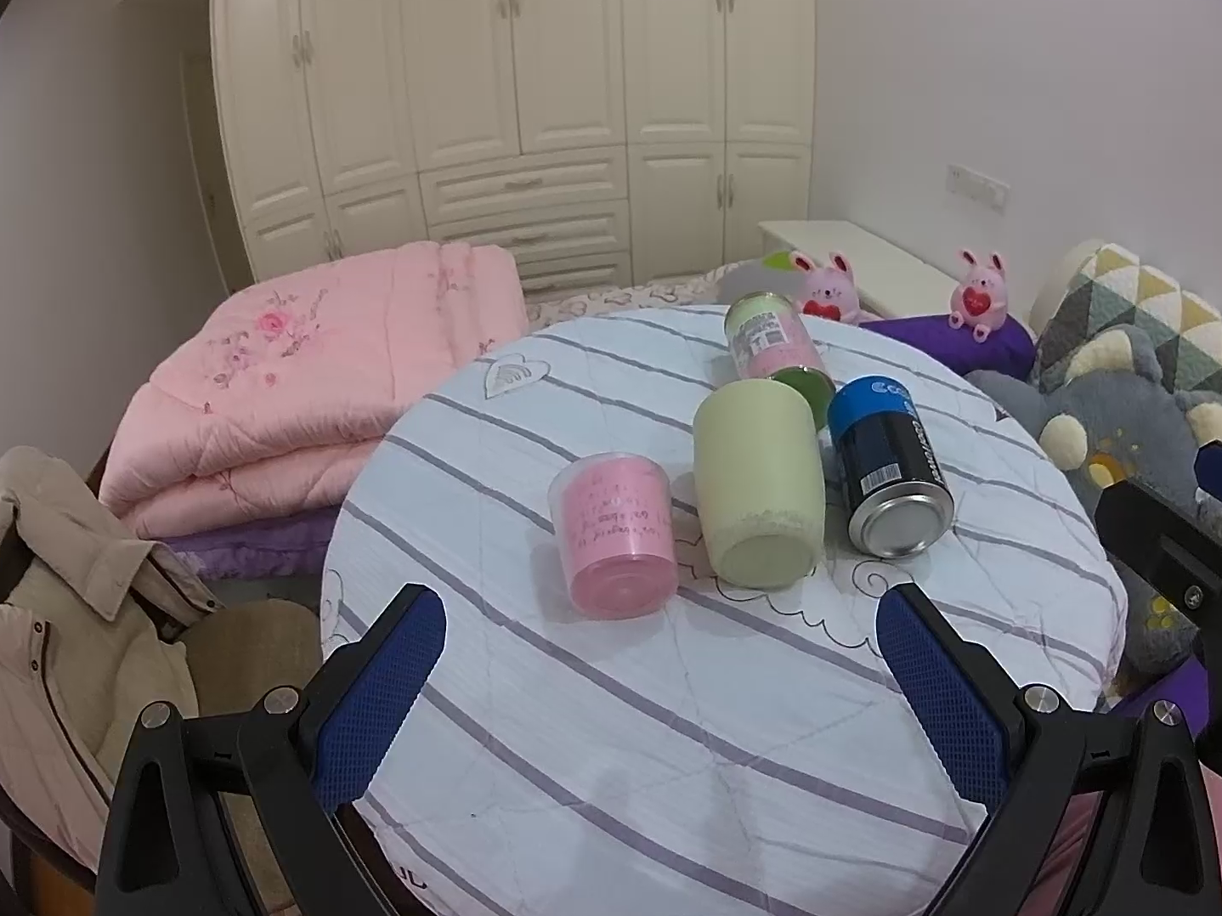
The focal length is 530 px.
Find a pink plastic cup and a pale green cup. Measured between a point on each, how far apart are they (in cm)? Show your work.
Pink plastic cup: at (615, 528), depth ≈ 24.9 cm
Pale green cup: at (758, 477), depth ≈ 26.4 cm
Difference across the image ≈ 7.5 cm
Depth difference = 26.4 − 24.9 = 1.5 cm
Total distance = √(difference across the image² + depth difference²) = √(7.5² + 1.5²) = 7.6 cm
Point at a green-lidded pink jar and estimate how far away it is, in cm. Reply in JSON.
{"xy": [774, 347], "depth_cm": 37.1}
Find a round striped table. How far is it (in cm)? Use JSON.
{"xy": [669, 728], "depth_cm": 21.5}
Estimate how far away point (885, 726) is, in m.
0.207
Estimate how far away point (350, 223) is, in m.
1.649
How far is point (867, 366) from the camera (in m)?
0.465
